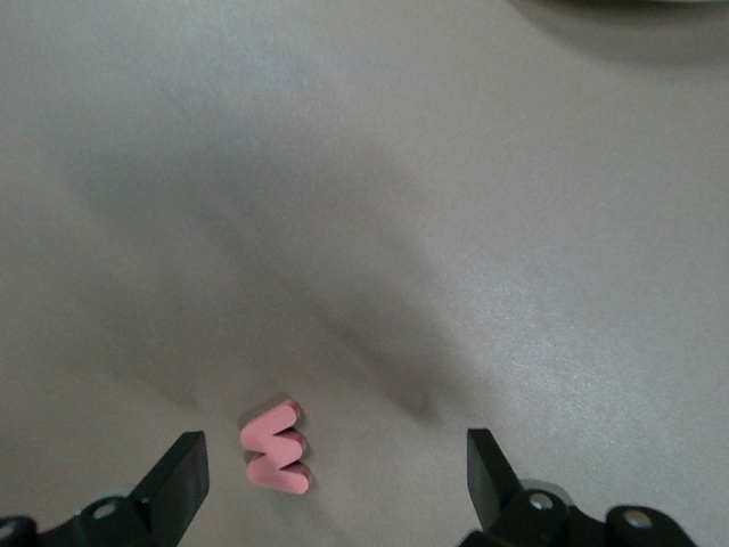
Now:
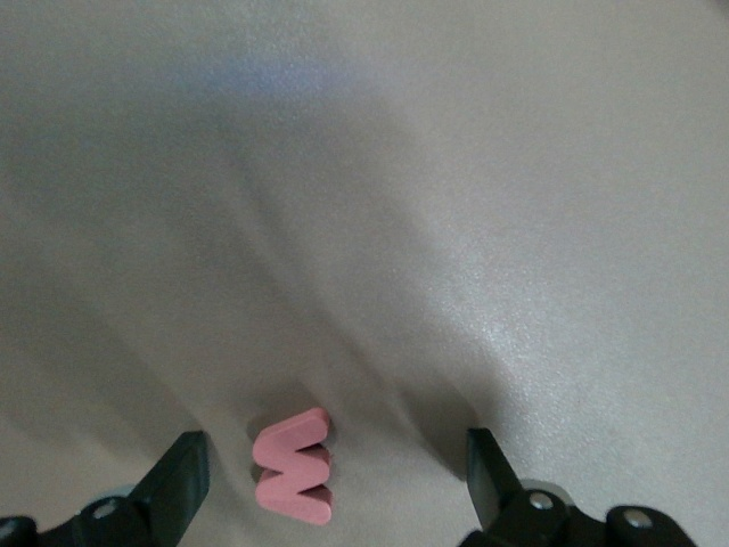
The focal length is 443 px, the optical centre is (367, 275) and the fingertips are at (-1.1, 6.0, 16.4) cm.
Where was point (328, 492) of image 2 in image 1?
[305, 467]
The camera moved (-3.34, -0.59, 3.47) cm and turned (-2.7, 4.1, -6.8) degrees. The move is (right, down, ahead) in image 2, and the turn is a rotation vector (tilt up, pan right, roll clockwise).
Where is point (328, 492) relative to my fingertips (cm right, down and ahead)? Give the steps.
Match in image 1: (305, 467)
Lens distortion: small
With the camera's turn undone = (305, 467) rotated by (2.7, -4.1, 6.8) degrees = (253, 435)
Shift in x = 253 - 328 = -75 px
Pixels from centre = 253 - 367 = -114 px
Depth = (focal length × move right - pixels from centre × move ahead) / shift = (443 × (-3.34) - (-114) × 3.47) / (-75) = (-1479.62 - (-395.58)) / (-75) = -1084.04 / (-75) = 14.5 cm
Right of the camera = (x - centre x) × depth / focal length = (328 - 367) × 14.5 / 443 = -1.3 cm
Down from the camera = (y - centre y) × depth / focal length = (492 - 275) × 14.5 / 443 = 7.1 cm
From the fingertips = (right, down, depth) - fingertips = (-1.3, 7.1, 14.5) - (-1.1, 6.0, 16.4) = (-0.2, 1.1, -1.9) cm
Would closing now pinch that exact spot? yes
